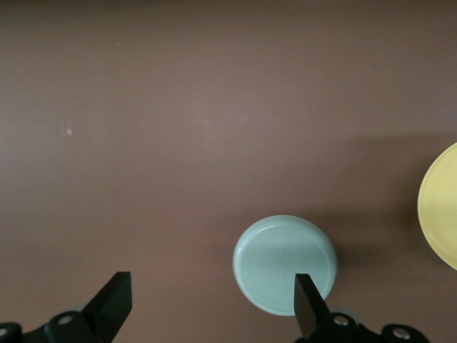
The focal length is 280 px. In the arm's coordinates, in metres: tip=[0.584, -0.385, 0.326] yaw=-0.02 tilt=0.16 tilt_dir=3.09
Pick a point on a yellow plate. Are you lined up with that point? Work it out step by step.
Yellow plate: pixel (437, 201)
Where the gripper would land: (254, 193)
Error right in the image ≈ 0.282 m
Error up in the image ≈ -0.008 m
Image right, in the arm's axes = (cos(yaw), sin(yaw)) = (cos(-0.02), sin(-0.02)) = (1.000, -0.020)
Image up, in the arm's axes = (-sin(yaw), cos(yaw)) = (0.020, 1.000)
Move = error right · image right + error up · image up = 0.282 · (1.000, -0.020) + (-0.008) · (0.020, 1.000) = (0.282, -0.014) m
New position = tip + move = (0.584, -0.385) + (0.282, -0.014) = (0.866, -0.399) m
Distance to move = √(0.282² + (-0.014)²) = 0.282 m
Lined up (within 0.02 m)? 0.282 ≥ 0.02, so no
